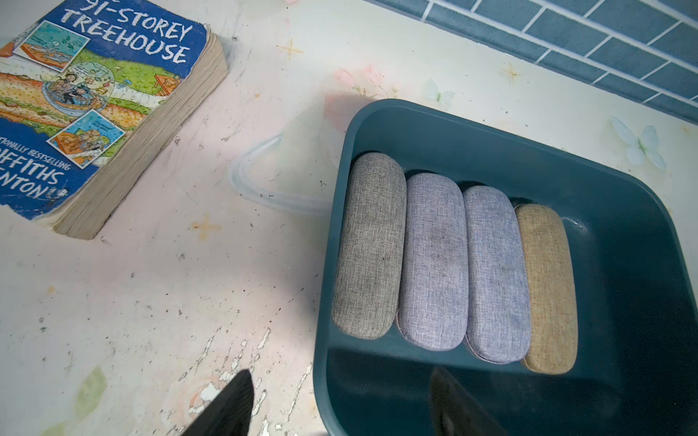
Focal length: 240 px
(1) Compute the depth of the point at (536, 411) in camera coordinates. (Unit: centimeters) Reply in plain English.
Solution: The point at (536, 411) has a depth from the camera of 23.8 centimeters.
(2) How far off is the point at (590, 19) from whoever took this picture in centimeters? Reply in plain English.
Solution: From the viewpoint of this photo, the point at (590, 19) is 35.6 centimeters away.
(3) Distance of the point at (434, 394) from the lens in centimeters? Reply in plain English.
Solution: From the look of it, the point at (434, 394) is 8.7 centimeters from the camera.
